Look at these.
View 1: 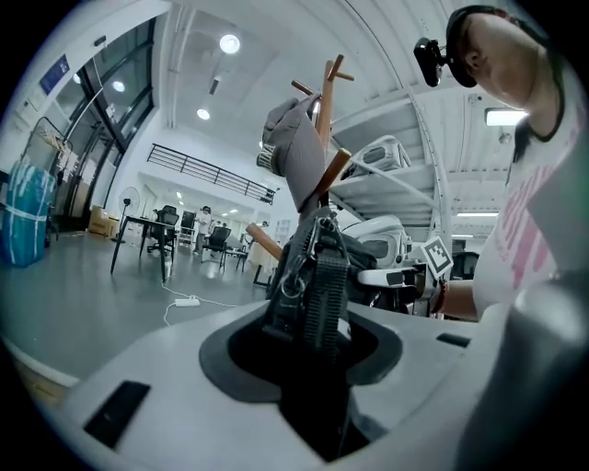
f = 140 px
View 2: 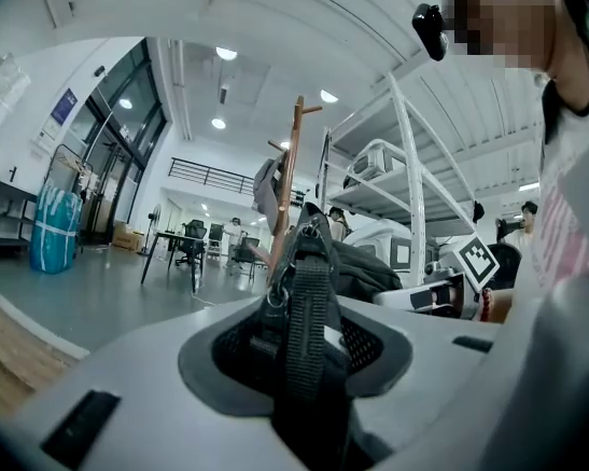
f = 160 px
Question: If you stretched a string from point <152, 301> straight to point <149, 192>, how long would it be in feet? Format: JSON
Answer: {"estimate_ft": 14.8}

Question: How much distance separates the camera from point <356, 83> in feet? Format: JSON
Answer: {"estimate_ft": 3.9}

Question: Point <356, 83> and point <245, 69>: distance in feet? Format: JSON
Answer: {"estimate_ft": 12.2}

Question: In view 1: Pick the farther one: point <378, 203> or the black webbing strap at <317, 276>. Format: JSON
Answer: {"estimate": "point <378, 203>"}

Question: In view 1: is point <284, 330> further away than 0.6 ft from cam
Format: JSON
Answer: {"estimate": false}

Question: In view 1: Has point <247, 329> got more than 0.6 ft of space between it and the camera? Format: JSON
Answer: {"estimate": false}

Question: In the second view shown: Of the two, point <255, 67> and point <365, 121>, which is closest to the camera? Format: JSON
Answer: {"estimate": "point <365, 121>"}

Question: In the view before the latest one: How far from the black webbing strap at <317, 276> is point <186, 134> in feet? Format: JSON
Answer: {"estimate_ft": 23.1}

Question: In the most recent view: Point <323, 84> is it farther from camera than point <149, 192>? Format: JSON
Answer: {"estimate": false}

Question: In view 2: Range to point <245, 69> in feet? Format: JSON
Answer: {"estimate_ft": 9.3}

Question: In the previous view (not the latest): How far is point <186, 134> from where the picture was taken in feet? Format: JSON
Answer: {"estimate_ft": 12.9}

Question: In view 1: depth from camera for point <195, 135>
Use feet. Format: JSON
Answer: {"estimate_ft": 13.8}

